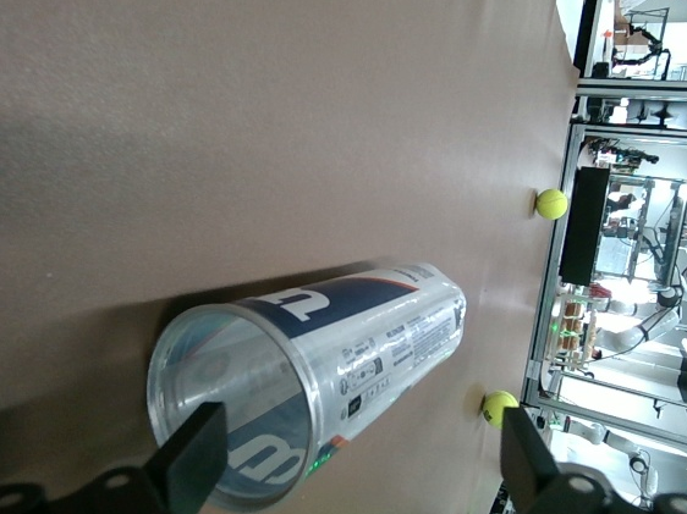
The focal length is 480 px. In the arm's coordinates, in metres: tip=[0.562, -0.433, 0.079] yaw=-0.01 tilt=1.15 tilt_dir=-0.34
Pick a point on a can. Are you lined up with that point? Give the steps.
Can: at (306, 364)
Where the gripper would land if lowered vertically: (319, 417)
Offset right in the picture: about 0.005 m (measured in the arm's xy plane; from this camera angle, the point appears left of the landing spot)
Offset up in the picture: about 0.018 m
Picture right, in the arm's axes = (cos(yaw), sin(yaw)) = (cos(-0.01), sin(-0.01)) = (1.000, -0.010)
Picture up, in the arm's axes = (-sin(yaw), cos(yaw)) = (0.010, 1.000)
Move = offset right * picture right + offset up * picture up = 0.005 * (1.000, -0.010) + 0.018 * (0.010, 1.000) = (0.005, 0.018) m
New position = tip + move = (0.562, -0.433) + (0.005, 0.018) = (0.567, -0.415) m
Length of the move = sqrt(0.005^2 + 0.018^2) = 0.019 m
Lined up (within 0.02 m)? 0.019 < 0.02, so yes
